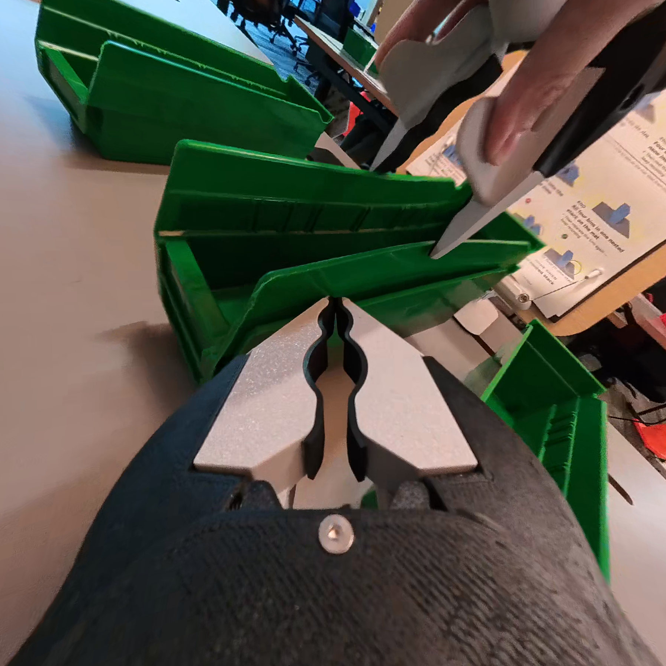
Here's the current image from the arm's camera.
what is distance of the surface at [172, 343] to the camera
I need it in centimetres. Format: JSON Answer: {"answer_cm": 22.1}
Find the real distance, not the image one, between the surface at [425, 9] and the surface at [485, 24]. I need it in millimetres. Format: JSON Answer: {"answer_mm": 31}
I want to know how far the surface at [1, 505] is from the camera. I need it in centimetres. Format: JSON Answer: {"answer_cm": 13.9}
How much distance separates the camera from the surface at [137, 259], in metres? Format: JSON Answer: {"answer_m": 0.247}
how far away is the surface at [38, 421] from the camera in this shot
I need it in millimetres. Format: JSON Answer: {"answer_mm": 161}
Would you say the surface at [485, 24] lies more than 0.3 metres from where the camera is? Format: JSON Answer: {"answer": false}
